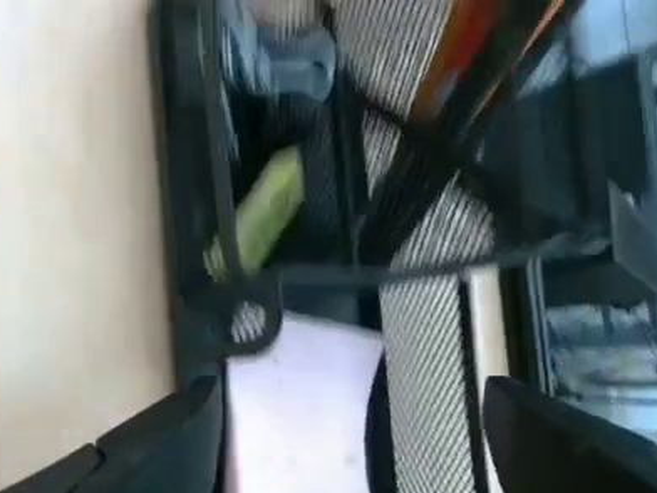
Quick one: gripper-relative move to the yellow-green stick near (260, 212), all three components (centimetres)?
It needs 2.3 centimeters left, 2.2 centimeters up and 7.9 centimeters forward.
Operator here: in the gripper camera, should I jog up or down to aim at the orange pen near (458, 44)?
Up, in the camera frame.
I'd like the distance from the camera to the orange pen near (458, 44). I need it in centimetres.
Roughly 16.4 centimeters.
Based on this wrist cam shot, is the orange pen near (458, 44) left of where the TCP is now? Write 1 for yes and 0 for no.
0
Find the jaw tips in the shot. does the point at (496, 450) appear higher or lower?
In the shot, the point at (496, 450) appears lower than the jaw tips.
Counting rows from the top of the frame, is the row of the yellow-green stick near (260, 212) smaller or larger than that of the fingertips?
The row number is smaller for the yellow-green stick near (260, 212).
